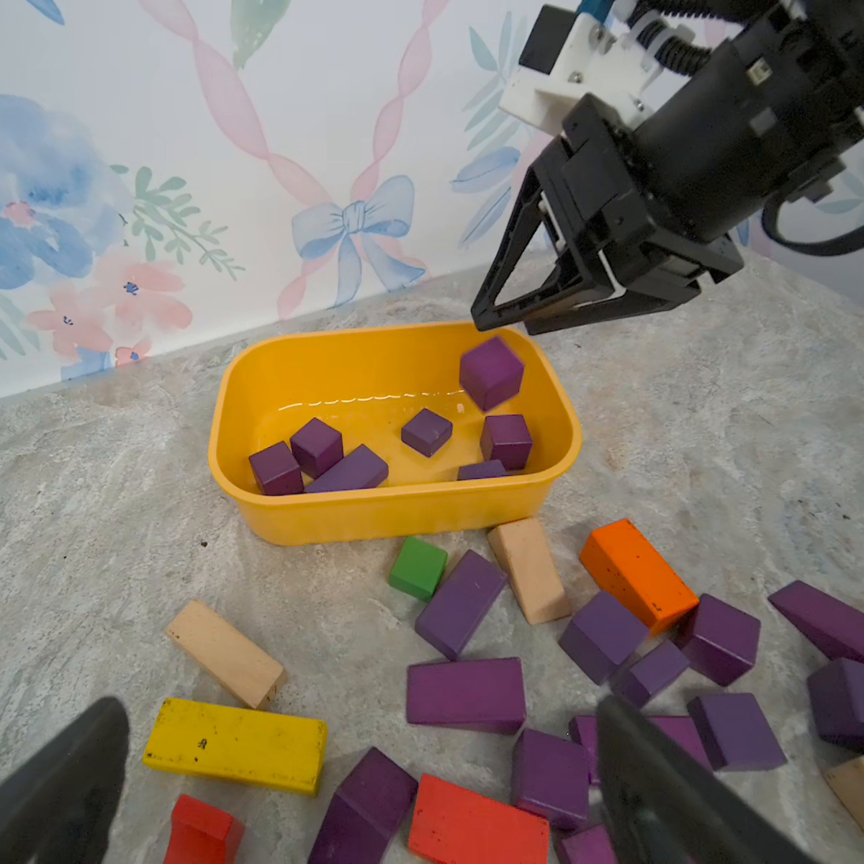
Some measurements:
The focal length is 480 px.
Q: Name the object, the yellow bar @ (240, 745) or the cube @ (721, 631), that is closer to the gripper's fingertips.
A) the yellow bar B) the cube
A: A
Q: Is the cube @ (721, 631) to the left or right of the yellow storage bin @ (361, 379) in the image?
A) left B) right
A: B
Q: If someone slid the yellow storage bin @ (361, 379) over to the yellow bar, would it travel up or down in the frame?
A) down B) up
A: A
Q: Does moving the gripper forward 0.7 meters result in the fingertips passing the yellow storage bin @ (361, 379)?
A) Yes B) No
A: A
